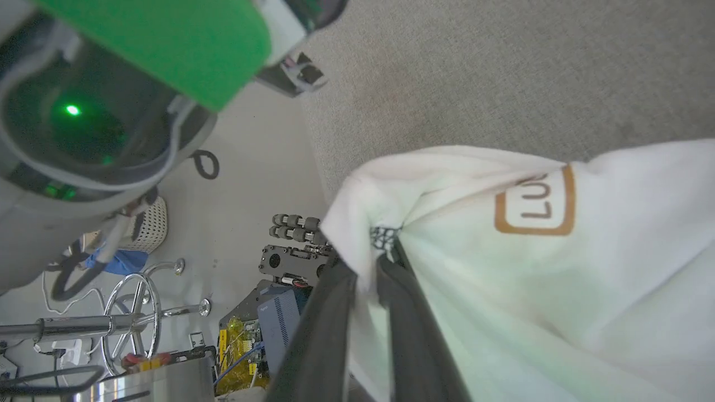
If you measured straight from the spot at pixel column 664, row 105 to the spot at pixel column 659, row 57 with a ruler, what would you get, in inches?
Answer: The spot at pixel column 664, row 105 and the spot at pixel column 659, row 57 are 1.1 in apart.
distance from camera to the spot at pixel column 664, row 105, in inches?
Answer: The distance between the lens and the spot at pixel column 664, row 105 is 5.1 in.
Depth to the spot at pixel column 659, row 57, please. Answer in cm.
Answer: Seen from the camera, the spot at pixel column 659, row 57 lies at a depth of 13.4 cm.
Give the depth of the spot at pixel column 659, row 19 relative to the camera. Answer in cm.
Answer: In this image, the depth of the spot at pixel column 659, row 19 is roughly 13.7 cm.
